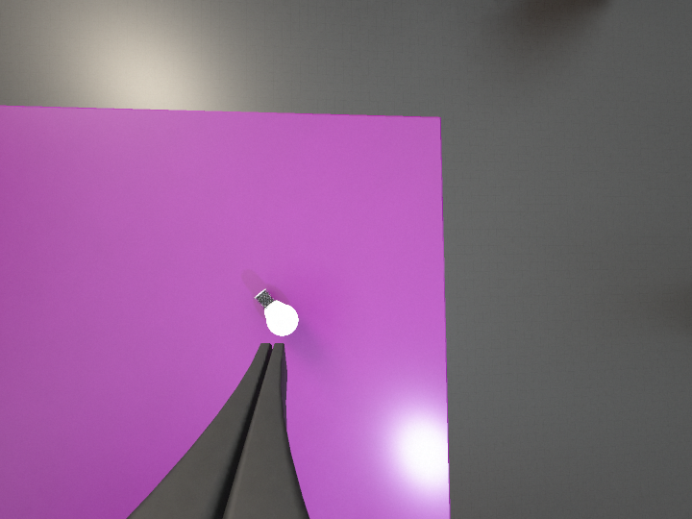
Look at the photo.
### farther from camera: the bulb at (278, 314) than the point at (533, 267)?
no

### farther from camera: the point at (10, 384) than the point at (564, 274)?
no

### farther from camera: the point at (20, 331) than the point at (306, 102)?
no

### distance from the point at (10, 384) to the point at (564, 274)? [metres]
1.462 meters

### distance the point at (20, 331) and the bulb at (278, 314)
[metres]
0.268 meters

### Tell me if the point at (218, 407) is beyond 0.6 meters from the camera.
no

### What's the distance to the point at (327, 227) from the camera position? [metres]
0.425 meters

